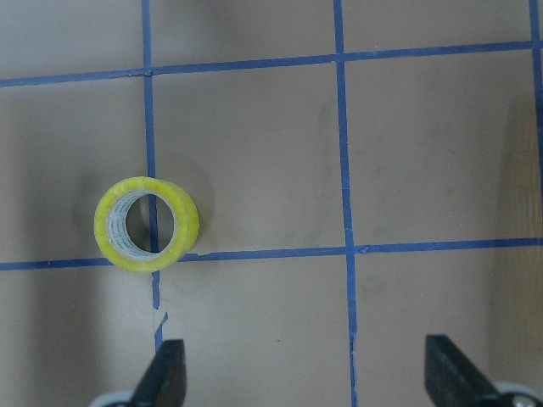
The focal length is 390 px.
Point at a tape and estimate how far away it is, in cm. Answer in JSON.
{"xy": [114, 241], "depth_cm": 45.2}
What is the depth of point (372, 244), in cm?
48.0
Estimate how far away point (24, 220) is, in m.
0.51
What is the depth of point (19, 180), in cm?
50.5
